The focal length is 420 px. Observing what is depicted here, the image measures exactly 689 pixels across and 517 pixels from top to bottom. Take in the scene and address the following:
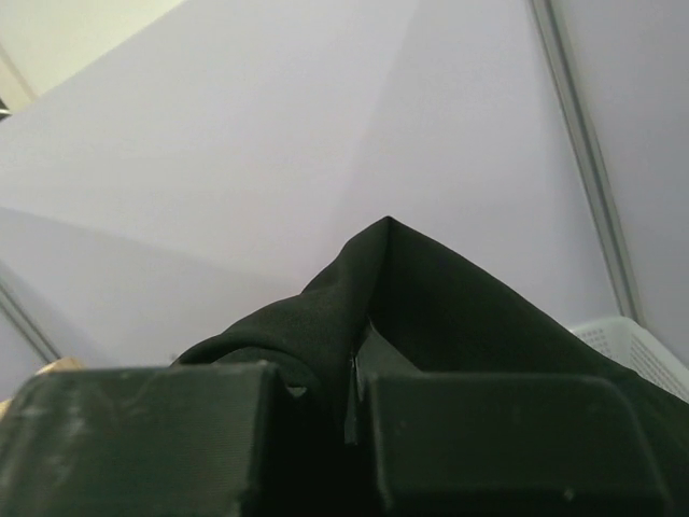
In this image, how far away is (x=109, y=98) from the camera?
0.773 metres

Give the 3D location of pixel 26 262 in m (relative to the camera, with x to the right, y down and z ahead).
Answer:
(-0.709, 0.010, 0.924)

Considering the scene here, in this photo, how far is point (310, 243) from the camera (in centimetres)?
83.7

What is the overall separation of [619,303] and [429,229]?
393 millimetres

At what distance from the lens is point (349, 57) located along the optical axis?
2.315 ft

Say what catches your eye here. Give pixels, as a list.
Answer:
- black trousers [431,312]

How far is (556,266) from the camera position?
79.1cm

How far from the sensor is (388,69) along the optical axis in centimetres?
70.9

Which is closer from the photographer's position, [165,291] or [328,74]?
[328,74]

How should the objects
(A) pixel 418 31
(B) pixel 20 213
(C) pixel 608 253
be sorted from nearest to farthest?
(A) pixel 418 31 < (C) pixel 608 253 < (B) pixel 20 213

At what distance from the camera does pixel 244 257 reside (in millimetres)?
860

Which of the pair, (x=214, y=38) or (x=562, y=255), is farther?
(x=562, y=255)

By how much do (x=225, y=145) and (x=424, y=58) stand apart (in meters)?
0.385

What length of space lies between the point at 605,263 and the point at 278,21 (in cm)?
72.4

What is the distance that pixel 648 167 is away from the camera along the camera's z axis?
0.567 meters

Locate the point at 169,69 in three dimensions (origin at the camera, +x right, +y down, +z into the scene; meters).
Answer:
(-0.313, -0.333, 0.740)

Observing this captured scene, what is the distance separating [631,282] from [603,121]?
31.4cm

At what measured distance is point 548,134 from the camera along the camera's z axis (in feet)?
2.342
